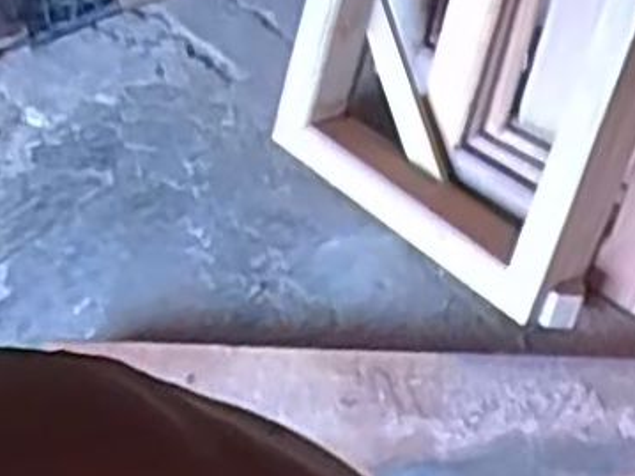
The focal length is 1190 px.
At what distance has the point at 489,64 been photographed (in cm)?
165.1

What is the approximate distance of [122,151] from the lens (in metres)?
1.804

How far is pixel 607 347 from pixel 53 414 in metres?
1.289

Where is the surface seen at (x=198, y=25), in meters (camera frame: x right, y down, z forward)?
(-0.192, -0.347, 1.948)

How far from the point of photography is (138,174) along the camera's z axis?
5.853 feet

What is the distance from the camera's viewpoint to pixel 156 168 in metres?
1.784

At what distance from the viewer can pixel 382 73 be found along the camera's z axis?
184.1cm

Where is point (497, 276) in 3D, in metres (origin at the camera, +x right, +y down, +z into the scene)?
(0.234, 0.050, 1.530)

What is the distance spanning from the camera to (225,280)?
5.459 ft

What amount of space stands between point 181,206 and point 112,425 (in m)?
1.432

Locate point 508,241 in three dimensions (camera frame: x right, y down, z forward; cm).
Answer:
(25.2, 0.4, 155.2)

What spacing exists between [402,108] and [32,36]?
23.66 inches

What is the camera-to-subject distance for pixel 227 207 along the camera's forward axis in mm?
1731

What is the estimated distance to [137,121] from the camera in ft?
6.070

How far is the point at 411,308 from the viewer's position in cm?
158.3
